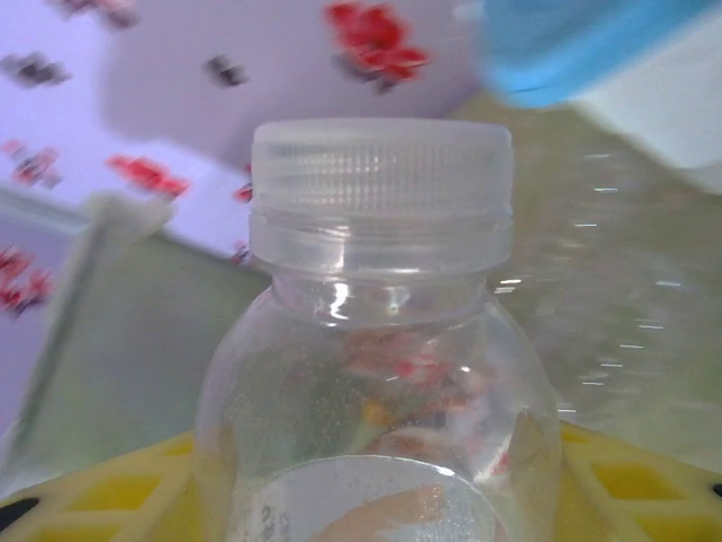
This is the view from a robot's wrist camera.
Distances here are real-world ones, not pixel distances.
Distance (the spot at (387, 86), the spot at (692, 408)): 415 mm
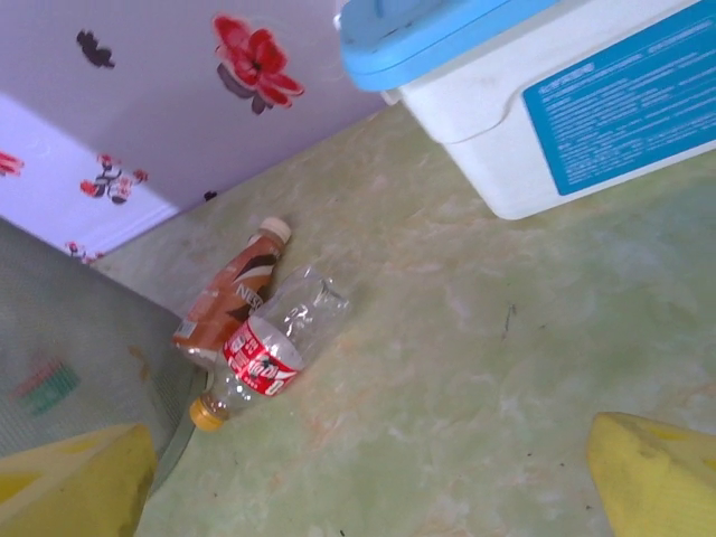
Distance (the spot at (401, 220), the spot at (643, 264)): 196 mm
